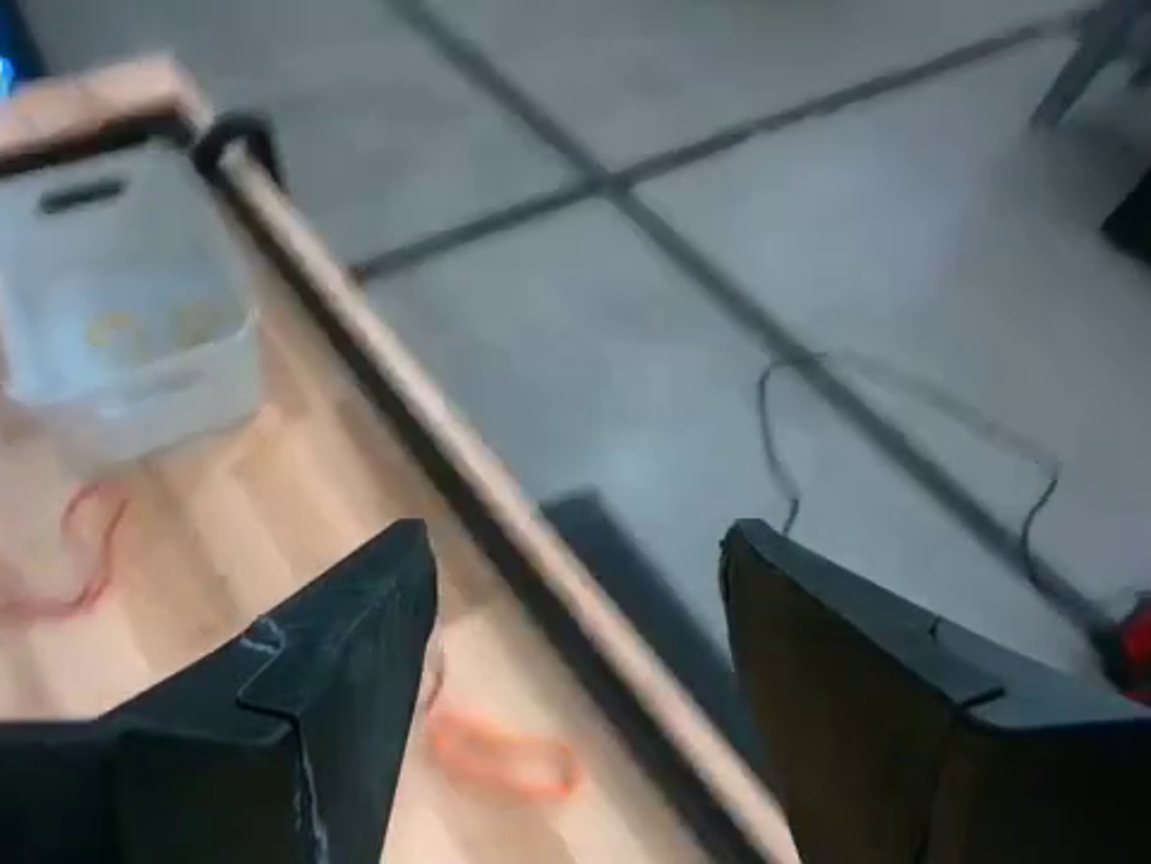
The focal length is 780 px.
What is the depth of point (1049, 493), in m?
1.571
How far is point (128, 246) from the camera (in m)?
0.566
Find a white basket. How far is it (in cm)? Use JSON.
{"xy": [101, 243], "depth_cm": 55.5}
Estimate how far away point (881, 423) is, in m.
1.650
